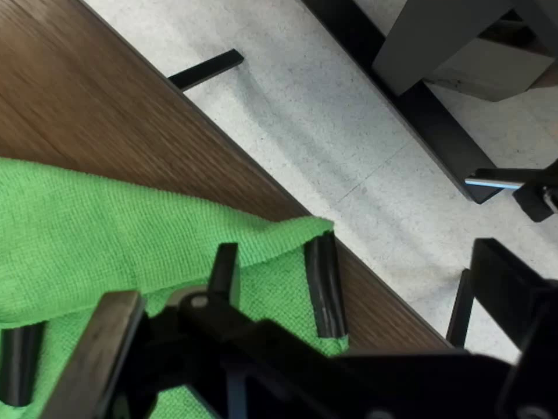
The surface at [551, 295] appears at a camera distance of 5 in.
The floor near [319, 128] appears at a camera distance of 39 in.
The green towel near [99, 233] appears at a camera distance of 10 in.
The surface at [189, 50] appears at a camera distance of 40 in.
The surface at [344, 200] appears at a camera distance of 40 in.
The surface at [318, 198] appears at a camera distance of 40 in.
